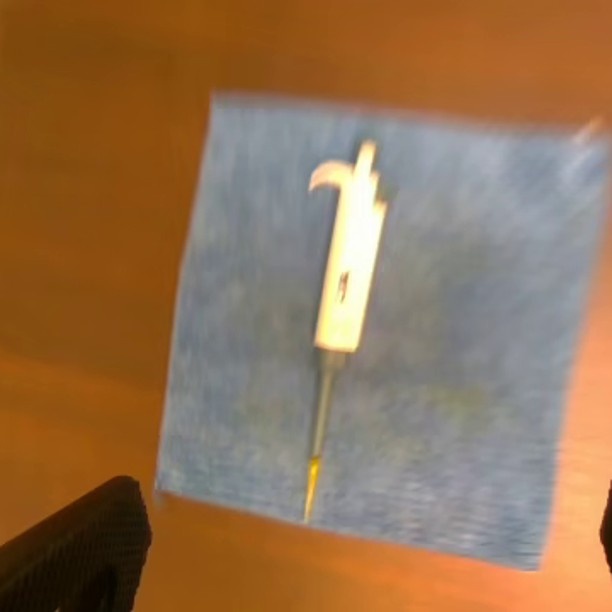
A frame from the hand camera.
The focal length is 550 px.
- Swinging the camera right or left: which one points it more away from the cloth @ <490, 340>?
- left
- Hooking the cloth @ <490, 340> and towing it rightward across the picture would take it which way, toward the centre or away from the centre?
- away from the centre
